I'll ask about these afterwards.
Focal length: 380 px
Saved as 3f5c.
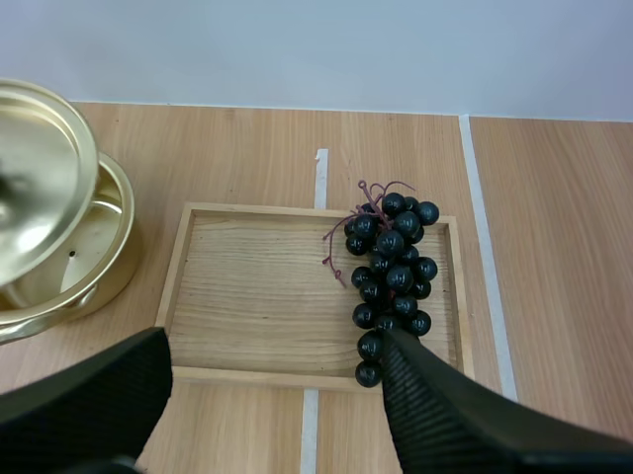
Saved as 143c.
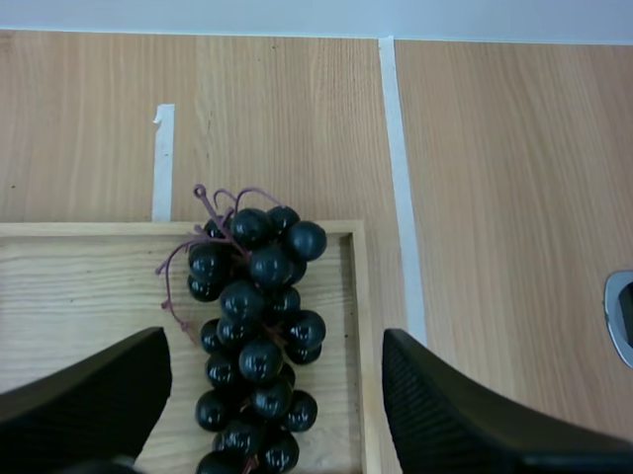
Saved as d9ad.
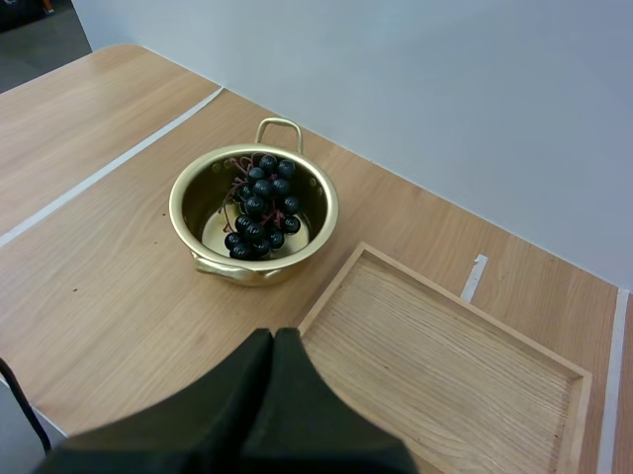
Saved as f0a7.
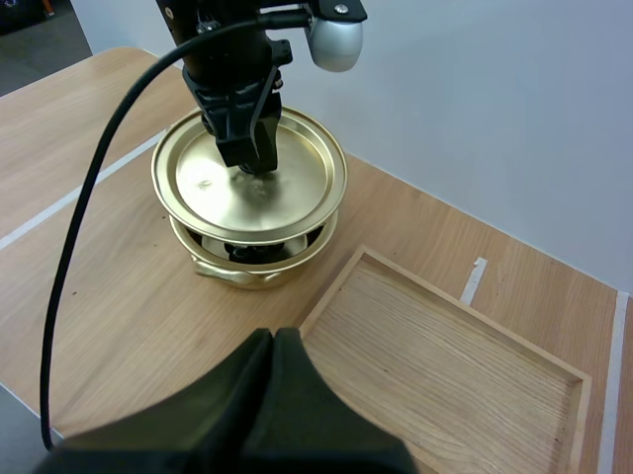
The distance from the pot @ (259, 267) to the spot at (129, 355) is 5.9 inches.
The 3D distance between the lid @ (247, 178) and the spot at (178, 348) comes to 6.8 inches.
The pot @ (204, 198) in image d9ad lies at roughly 16.7 inches from the camera.
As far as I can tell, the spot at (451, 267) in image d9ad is 17.7 inches from the camera.
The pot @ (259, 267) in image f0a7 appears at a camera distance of 13.0 inches.
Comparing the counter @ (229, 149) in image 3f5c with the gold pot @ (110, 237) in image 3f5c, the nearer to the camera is the gold pot.
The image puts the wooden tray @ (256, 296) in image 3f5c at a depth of 13.6 inches.
